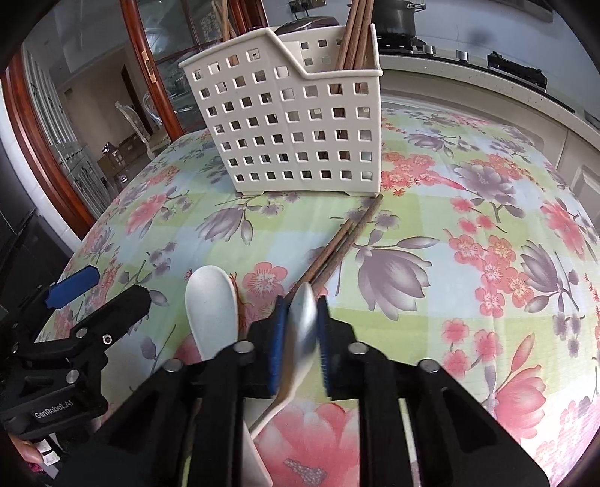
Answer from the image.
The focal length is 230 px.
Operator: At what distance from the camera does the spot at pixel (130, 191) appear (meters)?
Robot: 0.352 meters
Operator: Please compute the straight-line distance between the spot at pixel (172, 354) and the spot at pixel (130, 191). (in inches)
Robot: 14.8 inches
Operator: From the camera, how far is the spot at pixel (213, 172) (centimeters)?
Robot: 29.3 centimeters
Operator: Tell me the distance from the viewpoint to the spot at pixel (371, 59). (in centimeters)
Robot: 13.6 centimeters
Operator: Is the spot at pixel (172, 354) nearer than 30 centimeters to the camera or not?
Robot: yes
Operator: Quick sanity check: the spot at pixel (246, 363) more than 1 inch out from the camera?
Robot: yes
